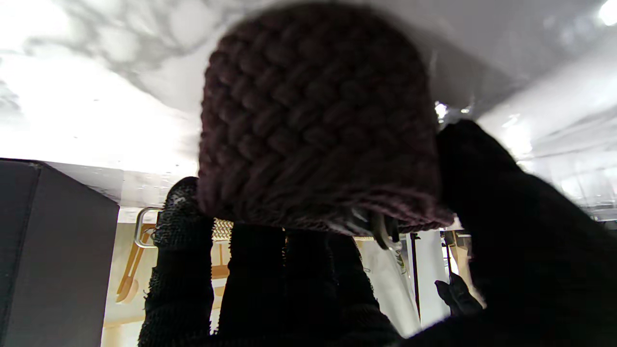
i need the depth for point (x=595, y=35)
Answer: Approx. 2.1 inches
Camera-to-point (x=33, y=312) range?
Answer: Approx. 4.9 inches
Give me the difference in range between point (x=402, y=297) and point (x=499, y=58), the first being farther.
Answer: Approx. 47.8 inches
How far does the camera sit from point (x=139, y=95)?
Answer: Approx. 2.9 inches
